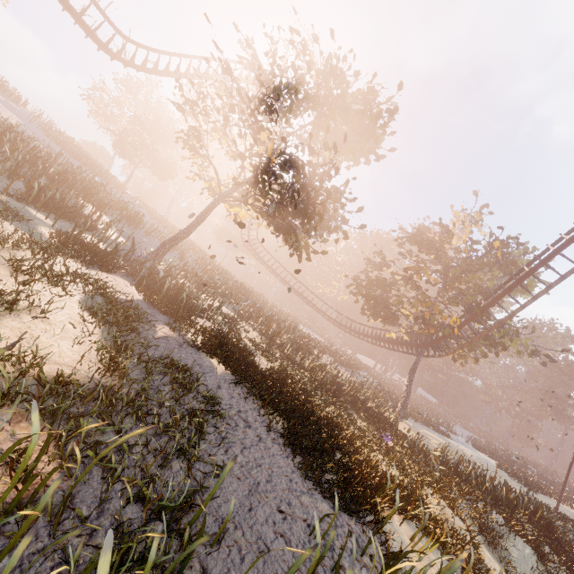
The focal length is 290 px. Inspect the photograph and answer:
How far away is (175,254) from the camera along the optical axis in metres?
24.2

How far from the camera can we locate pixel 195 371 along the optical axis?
7879 millimetres

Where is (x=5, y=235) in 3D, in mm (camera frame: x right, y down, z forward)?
(-7428, -1362, 7582)

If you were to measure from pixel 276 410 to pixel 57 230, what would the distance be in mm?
9873

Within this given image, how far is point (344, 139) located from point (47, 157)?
62.1 feet

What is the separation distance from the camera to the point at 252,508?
14.5 ft

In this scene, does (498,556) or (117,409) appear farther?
(498,556)

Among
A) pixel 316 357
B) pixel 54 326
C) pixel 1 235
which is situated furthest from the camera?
pixel 316 357

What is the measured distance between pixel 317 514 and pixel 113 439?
387cm

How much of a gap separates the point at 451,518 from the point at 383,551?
657 cm

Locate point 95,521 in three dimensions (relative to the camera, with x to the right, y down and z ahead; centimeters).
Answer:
(-193, 236, 289)

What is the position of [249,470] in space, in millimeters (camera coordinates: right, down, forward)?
(-684, 3370, 5273)

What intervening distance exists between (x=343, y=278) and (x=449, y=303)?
3477cm

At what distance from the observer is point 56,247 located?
30.6 feet

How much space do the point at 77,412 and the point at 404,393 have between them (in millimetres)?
27834

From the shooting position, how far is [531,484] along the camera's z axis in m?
26.9

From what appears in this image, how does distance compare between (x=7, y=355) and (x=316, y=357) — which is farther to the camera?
(x=316, y=357)

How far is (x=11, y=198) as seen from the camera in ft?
35.0

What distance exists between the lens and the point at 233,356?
10.9m

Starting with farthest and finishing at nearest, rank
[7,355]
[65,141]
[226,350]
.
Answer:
[65,141], [226,350], [7,355]

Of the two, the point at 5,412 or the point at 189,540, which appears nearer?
the point at 189,540

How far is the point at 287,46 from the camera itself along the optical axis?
45.4 ft

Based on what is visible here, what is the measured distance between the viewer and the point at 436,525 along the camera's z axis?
899cm
